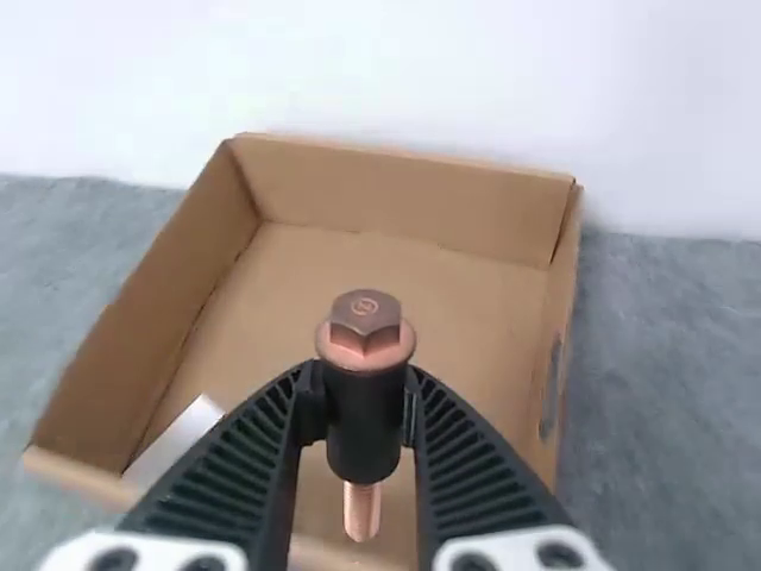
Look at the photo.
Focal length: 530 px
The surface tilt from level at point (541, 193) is 84°.
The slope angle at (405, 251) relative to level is 1°.
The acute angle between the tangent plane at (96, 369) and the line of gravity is 7°.
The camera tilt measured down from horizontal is 55°.
